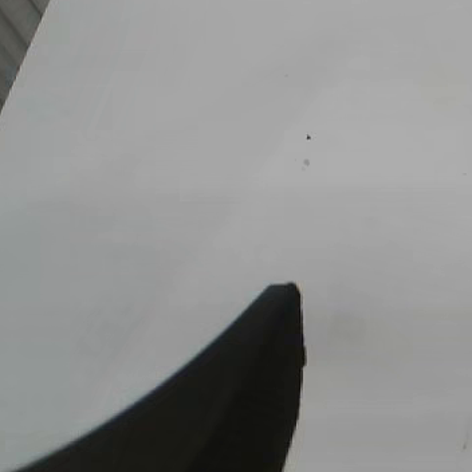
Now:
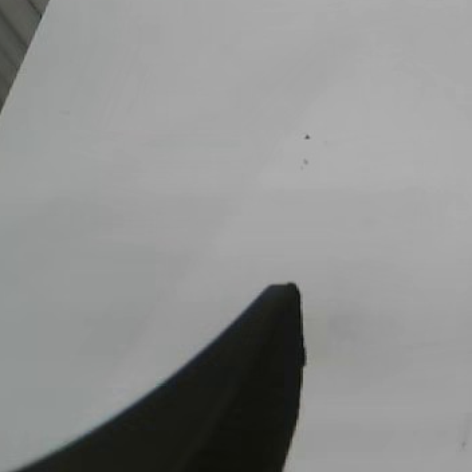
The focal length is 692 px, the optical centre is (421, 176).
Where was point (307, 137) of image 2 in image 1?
[308, 138]
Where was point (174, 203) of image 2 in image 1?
[174, 202]
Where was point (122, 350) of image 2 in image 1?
[121, 350]
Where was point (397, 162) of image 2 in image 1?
[398, 162]
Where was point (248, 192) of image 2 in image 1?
[248, 191]
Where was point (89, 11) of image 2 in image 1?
[89, 10]
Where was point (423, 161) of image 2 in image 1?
[423, 161]
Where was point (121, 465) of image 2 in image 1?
on the gripper
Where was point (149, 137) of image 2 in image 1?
[149, 136]
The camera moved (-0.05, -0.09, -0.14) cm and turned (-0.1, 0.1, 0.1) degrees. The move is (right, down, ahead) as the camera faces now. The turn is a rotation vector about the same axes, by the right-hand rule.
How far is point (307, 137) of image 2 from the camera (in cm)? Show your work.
Same point in image 1: (308, 138)
Lens distortion: small
With the camera's turn undone = (308, 138) rotated by (0.1, -0.1, -0.1) degrees = (307, 137)
Parallax in x = 307 - 307 = 0 px, too small to triangulate
Depth ≈ 43.0 cm
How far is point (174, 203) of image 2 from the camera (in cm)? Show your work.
Same point in image 1: (174, 202)
Lens distortion: small
With the camera's turn undone = (174, 202) rotated by (0.1, -0.1, -0.1) degrees = (173, 201)
Parallax in y = 201 - 203 = -2 px, too small to triangulate
Depth ≈ 40.3 cm
